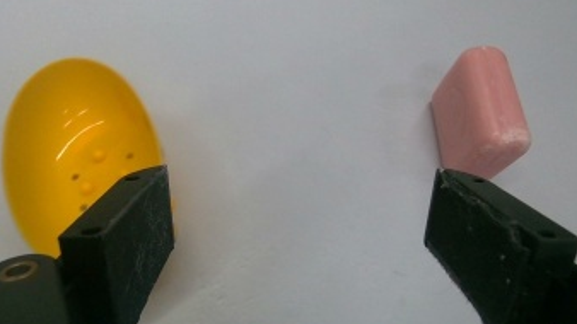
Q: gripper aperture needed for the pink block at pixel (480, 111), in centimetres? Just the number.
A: 5.5
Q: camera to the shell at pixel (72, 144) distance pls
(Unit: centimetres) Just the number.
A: 21.0
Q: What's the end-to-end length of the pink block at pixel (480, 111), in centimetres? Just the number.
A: 8.1
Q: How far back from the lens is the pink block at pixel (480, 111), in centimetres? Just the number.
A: 21.5
